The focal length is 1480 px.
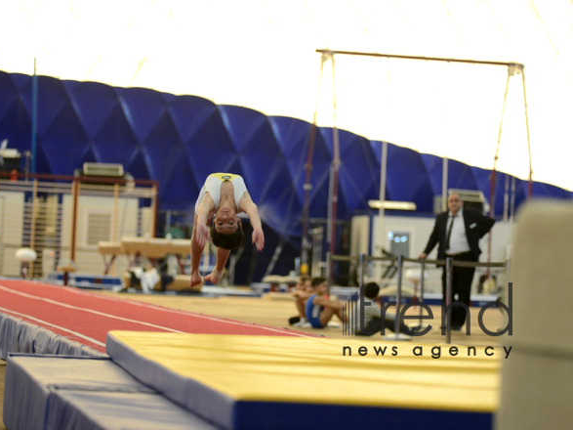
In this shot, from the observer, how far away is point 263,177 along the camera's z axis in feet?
149

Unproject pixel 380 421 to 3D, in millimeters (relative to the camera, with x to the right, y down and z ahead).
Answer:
(248, 545, 3911)

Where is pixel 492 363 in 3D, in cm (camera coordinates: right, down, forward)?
(88, 63, 630)

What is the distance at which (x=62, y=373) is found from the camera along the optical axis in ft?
18.0

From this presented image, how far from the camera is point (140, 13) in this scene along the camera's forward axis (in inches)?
1694

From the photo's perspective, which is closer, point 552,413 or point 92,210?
point 552,413

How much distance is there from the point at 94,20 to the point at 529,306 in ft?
135

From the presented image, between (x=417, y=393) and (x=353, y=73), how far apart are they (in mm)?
38928

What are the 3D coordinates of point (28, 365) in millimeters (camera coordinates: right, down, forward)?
(-997, 584, 5735)

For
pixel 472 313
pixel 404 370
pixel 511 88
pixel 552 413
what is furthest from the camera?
pixel 511 88

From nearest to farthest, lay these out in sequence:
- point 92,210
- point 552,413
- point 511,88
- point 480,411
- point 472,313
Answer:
point 552,413
point 480,411
point 472,313
point 92,210
point 511,88

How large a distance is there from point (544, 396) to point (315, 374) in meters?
2.40

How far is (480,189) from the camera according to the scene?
47.7m

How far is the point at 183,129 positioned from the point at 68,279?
1477cm

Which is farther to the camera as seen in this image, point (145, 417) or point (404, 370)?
point (404, 370)

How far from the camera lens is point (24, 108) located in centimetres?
4248

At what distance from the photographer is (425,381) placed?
4.92 m

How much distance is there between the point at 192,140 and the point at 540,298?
42219mm

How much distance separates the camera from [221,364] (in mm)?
5447

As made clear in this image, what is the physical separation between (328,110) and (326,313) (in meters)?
31.7

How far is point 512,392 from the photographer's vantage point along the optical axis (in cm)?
283

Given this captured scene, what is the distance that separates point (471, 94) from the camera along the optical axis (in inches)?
1737

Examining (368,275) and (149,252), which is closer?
(149,252)
